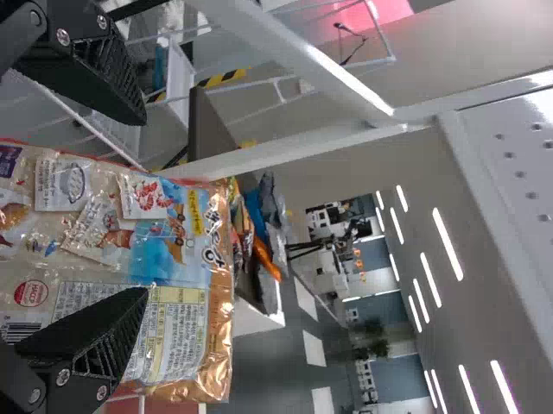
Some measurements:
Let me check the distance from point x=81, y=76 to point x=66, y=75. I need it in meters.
0.005
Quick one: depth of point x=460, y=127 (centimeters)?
24.5
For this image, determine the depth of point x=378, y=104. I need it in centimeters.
24.6
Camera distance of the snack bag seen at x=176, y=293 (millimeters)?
224
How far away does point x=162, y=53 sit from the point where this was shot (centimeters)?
247.3
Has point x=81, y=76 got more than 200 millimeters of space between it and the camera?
nope
